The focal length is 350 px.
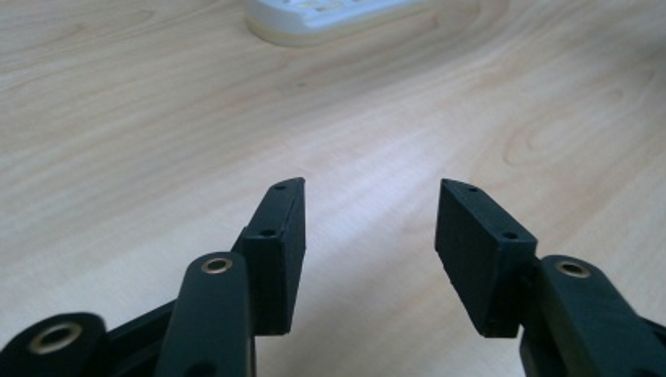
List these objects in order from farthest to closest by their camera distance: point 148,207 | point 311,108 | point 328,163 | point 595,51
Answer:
point 595,51
point 311,108
point 328,163
point 148,207

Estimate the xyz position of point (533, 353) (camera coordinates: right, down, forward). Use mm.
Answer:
(37, 30, 63)

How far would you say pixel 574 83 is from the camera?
0.779 feet

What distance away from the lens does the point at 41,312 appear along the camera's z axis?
125mm

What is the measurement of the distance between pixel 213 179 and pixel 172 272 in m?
0.046

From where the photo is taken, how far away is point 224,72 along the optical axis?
0.210 m

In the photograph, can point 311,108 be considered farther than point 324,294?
Yes

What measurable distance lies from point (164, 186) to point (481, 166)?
0.157 metres

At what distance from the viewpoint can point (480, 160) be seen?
0.188 m

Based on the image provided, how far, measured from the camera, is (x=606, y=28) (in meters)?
0.290

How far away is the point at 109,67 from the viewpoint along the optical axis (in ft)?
0.665

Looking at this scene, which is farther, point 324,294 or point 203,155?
point 203,155

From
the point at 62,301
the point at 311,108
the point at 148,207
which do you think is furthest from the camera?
the point at 311,108

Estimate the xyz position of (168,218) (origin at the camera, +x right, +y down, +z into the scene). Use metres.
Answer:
(-0.070, 0.013, 0.151)

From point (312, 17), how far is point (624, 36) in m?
0.262

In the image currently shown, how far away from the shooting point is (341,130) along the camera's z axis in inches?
7.50

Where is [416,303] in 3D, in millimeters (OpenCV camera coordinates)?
(33, 45, 139)

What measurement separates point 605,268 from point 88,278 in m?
0.216

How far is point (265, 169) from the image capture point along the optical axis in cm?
17.1

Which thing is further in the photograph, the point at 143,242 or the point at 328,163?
the point at 328,163

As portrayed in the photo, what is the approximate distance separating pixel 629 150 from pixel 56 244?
295mm

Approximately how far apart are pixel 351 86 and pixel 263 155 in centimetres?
7.4

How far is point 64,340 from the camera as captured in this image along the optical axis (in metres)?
0.053
